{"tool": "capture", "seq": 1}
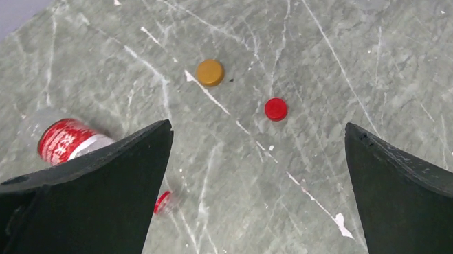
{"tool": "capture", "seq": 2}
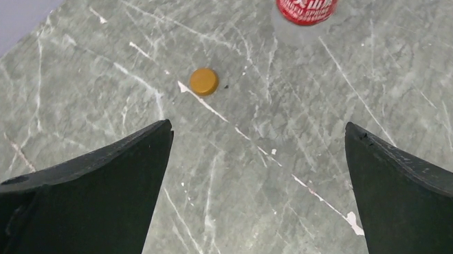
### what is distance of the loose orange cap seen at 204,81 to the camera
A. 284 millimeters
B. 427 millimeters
B

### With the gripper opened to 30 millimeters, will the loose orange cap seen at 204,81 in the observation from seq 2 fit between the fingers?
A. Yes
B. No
B

